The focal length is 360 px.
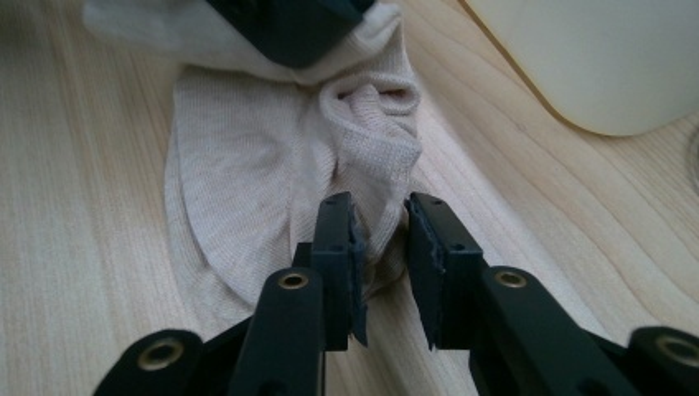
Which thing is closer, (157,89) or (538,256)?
(538,256)

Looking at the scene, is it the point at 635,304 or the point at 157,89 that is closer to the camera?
the point at 635,304

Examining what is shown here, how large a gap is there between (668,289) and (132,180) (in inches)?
7.04

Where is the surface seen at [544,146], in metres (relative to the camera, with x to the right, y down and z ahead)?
(0.073, -0.019, 0.133)

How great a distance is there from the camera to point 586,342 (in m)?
0.049

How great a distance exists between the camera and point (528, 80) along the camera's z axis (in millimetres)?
146

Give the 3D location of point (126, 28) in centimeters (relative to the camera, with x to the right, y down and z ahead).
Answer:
(-5.9, -4.4, 9.4)

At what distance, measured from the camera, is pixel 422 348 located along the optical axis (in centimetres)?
10.3

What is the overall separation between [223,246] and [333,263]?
0.045m

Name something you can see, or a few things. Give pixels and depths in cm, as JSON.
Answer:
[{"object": "beige sock", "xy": [272, 174], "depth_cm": 10.4}]

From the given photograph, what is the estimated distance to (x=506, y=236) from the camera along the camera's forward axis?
118mm

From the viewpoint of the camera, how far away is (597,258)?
0.116 m

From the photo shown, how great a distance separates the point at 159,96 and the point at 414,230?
0.374 ft

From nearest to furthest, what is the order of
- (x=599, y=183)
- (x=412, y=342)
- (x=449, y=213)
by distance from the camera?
(x=449, y=213) → (x=412, y=342) → (x=599, y=183)

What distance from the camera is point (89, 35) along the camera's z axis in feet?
0.493

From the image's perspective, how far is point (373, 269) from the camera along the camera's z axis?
0.092 metres

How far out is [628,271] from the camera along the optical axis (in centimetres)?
11.4

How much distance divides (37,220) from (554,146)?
18.2cm
